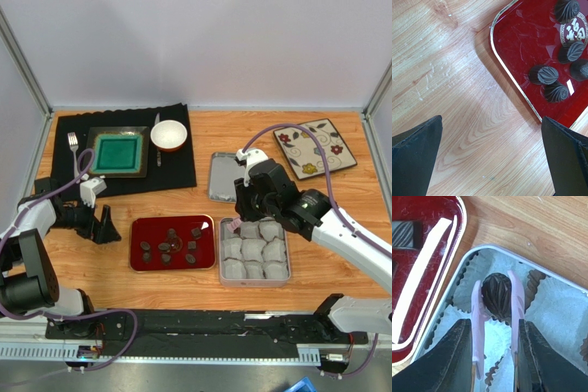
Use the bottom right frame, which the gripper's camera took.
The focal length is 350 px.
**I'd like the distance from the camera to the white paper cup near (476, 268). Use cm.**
29.4 cm

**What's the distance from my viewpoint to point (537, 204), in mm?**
303 mm

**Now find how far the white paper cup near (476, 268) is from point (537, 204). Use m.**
0.078 m

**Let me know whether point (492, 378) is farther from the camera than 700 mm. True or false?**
false

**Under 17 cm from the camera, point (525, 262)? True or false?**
false

